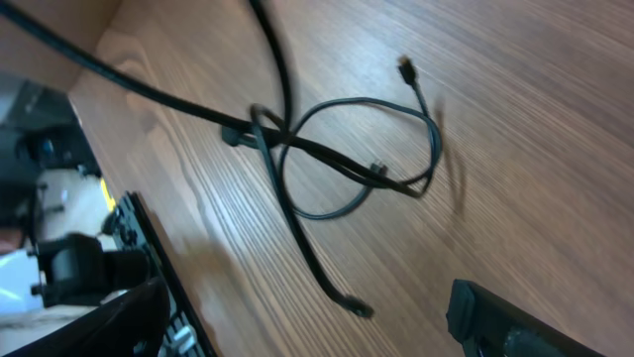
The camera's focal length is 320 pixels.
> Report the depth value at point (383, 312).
I'd estimate 34.6 centimetres.
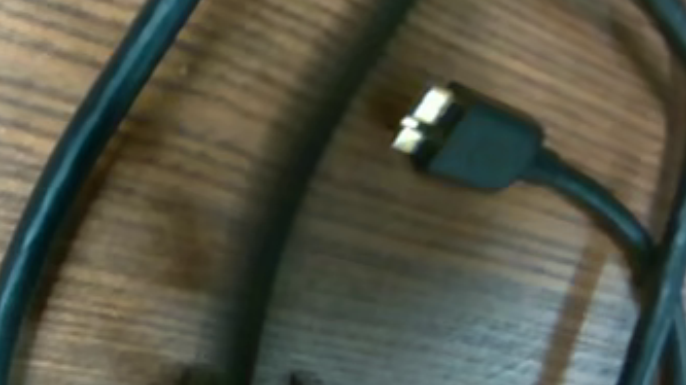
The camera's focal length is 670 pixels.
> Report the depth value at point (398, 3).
I'd estimate 11.3 centimetres.
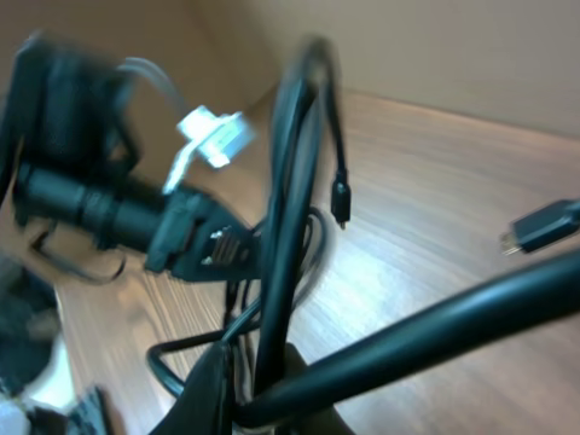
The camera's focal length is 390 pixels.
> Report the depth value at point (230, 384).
I'd estimate 7.6 centimetres.
